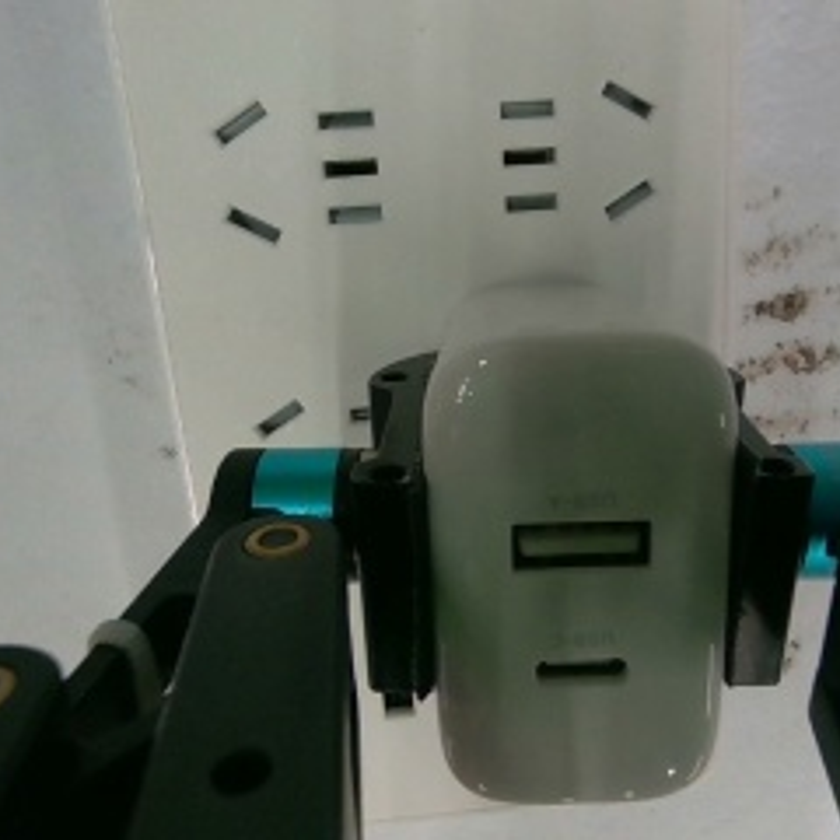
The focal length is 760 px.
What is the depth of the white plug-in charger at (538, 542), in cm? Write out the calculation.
Physical size ≈ 3.2 cm
Endpoints: (432, 542), (726, 542)
Size in the image = 726 − 432 = 294 px
Distance from the camera = focal length × physical size / size in the image = 760 × 3.2 / 294 = 8.3 cm
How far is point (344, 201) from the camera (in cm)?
10.6
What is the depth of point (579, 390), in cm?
7.8
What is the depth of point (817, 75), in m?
0.133
